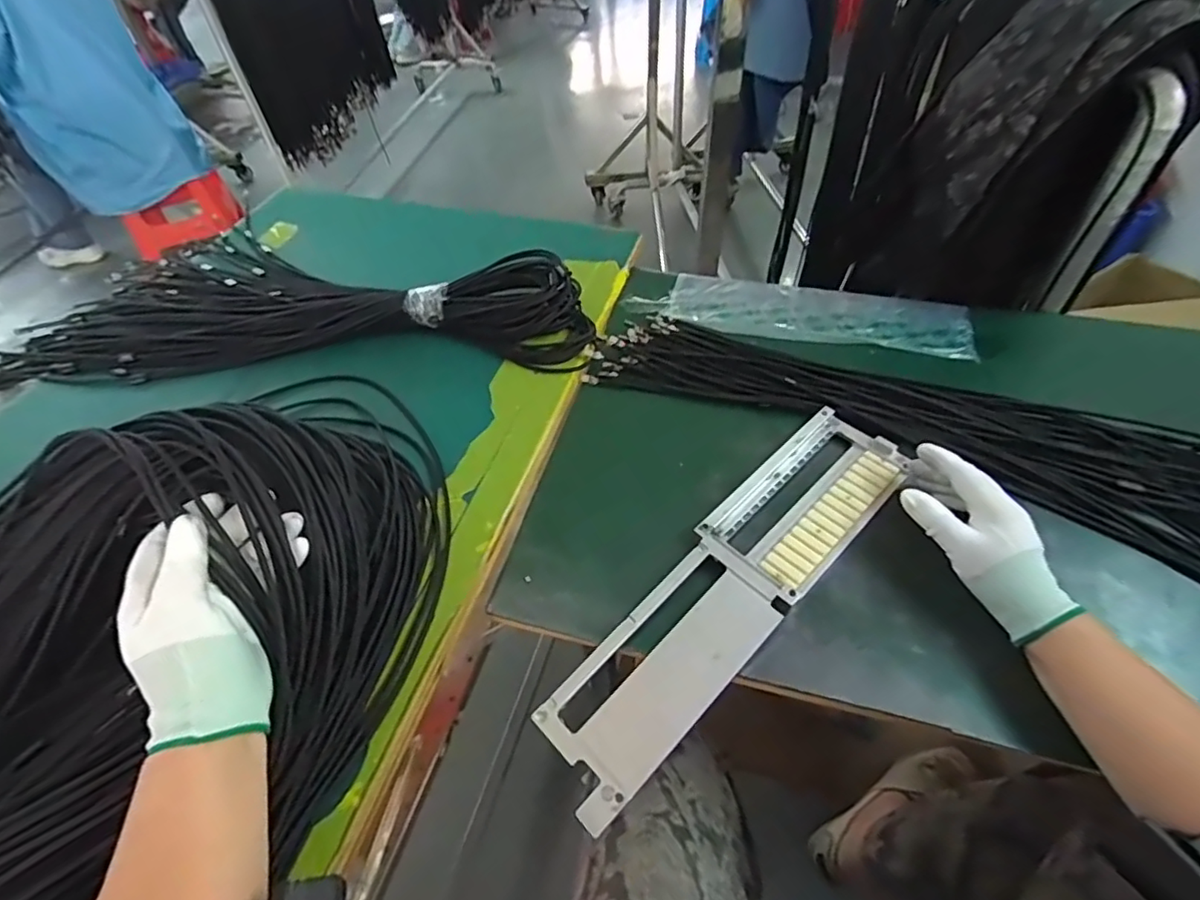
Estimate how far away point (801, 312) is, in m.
0.691
